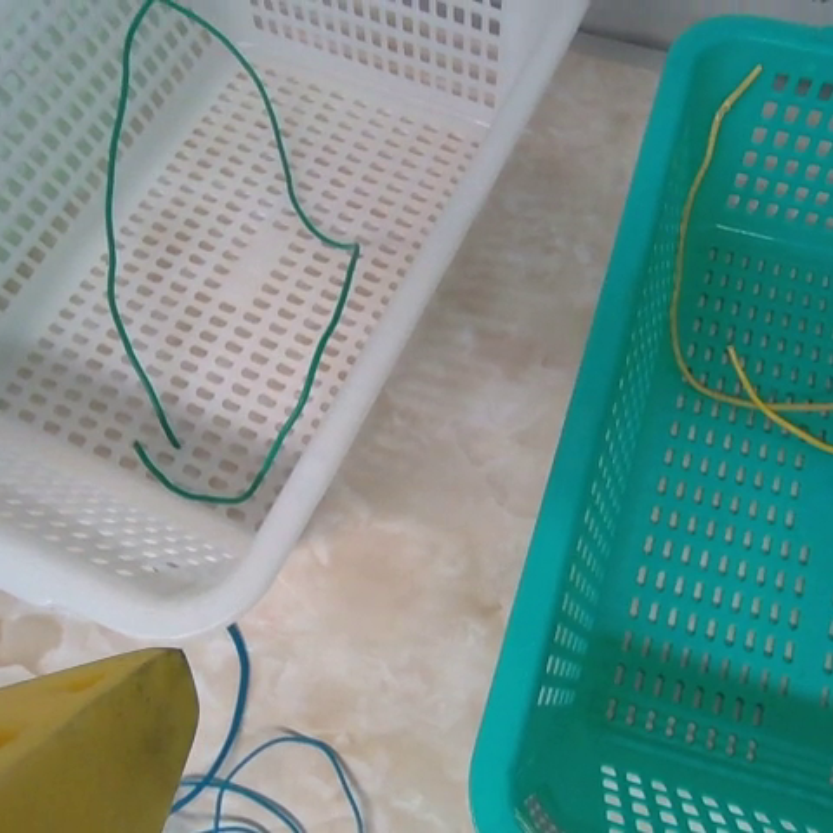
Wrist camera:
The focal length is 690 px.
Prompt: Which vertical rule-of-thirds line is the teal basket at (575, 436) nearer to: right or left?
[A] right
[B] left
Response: A

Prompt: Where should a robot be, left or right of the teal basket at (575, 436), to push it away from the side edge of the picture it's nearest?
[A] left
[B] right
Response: B

